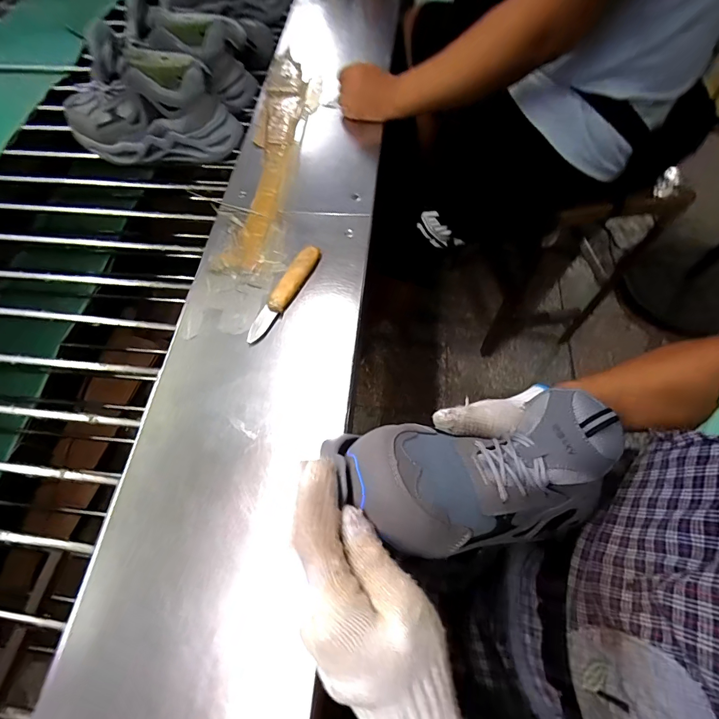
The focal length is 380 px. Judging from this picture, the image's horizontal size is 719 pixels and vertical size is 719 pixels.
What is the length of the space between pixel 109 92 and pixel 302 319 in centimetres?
51.5

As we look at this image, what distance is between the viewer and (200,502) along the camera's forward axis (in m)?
0.395

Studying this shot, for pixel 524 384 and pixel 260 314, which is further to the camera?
pixel 524 384

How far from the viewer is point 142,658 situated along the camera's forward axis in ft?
1.114

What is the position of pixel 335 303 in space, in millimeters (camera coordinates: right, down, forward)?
(-31, -74, 499)

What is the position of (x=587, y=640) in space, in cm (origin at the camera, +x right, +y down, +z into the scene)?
(17.2, 21.3, 28.6)

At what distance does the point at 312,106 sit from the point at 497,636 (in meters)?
0.820

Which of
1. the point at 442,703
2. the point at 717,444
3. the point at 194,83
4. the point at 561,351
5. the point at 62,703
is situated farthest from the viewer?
the point at 561,351

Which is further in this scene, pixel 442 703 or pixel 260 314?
pixel 260 314

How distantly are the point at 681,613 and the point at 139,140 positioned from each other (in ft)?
2.894

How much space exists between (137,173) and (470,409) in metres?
0.725

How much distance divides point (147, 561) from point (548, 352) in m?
1.168

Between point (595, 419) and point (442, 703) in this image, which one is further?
point (595, 419)

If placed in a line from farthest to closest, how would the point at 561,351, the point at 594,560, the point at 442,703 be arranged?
the point at 561,351
the point at 594,560
the point at 442,703

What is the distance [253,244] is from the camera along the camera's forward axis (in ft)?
1.791

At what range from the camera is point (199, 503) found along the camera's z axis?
0.395 m

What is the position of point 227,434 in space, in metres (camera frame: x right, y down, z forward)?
(-0.149, 0.084, 0.426)

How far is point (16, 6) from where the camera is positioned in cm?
96.8

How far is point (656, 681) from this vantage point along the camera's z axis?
0.224 meters

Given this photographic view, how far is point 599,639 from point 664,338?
4.318 feet

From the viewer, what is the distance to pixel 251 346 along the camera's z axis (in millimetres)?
473

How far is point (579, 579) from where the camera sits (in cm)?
30.4

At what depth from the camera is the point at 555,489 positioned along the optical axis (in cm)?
28.7
